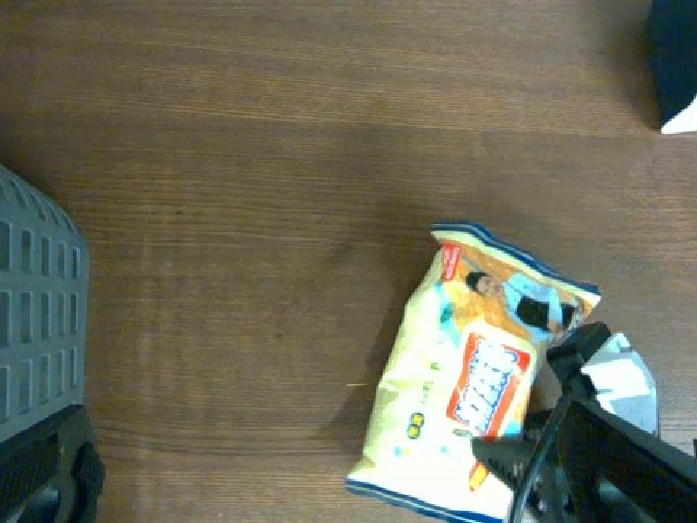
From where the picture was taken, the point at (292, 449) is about 364 millimetres away.
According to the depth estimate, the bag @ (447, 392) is 350 millimetres from the camera.
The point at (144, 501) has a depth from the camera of 350 millimetres.
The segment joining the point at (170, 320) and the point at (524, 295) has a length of 268 millimetres.
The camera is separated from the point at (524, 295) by 340 millimetres.
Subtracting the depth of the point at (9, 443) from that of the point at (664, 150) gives 344 millimetres.
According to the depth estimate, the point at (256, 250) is 378 millimetres from the camera.
